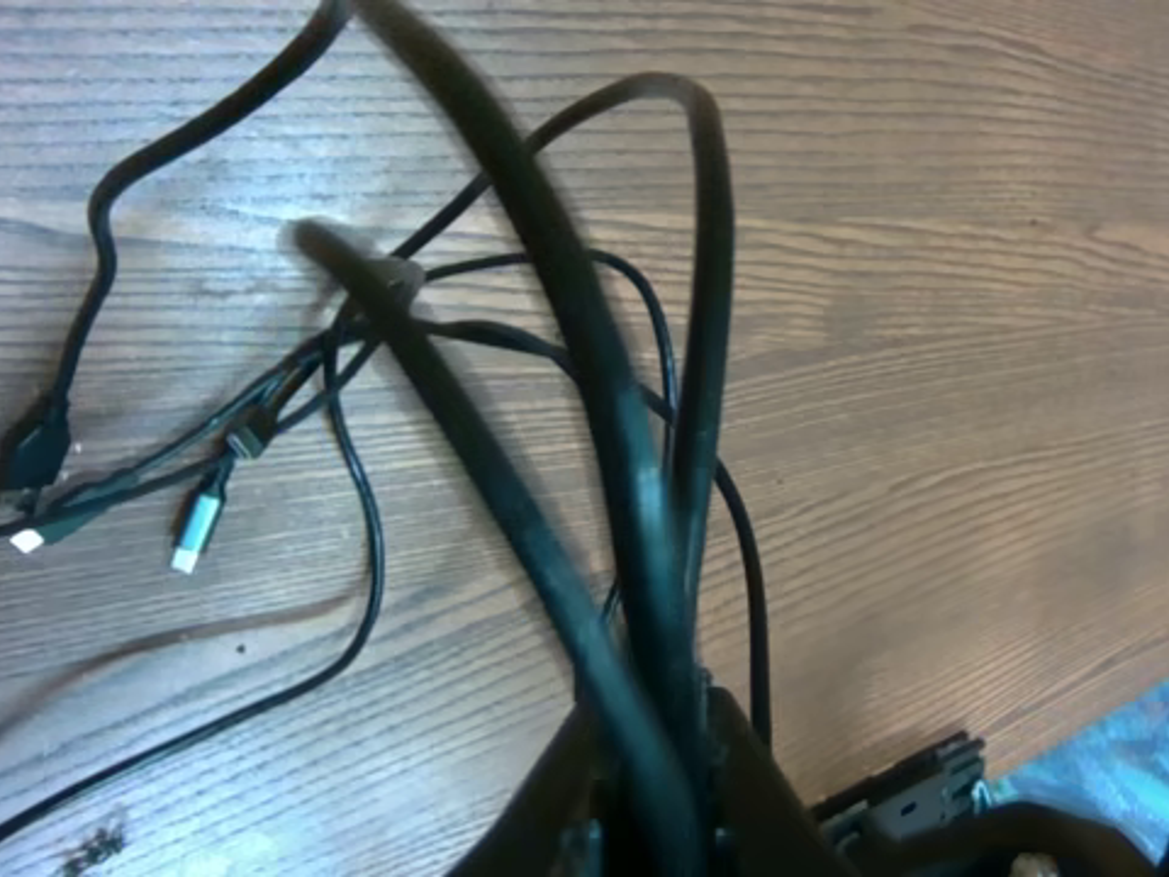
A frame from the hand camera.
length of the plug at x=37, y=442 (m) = 0.04
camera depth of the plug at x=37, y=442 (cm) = 27
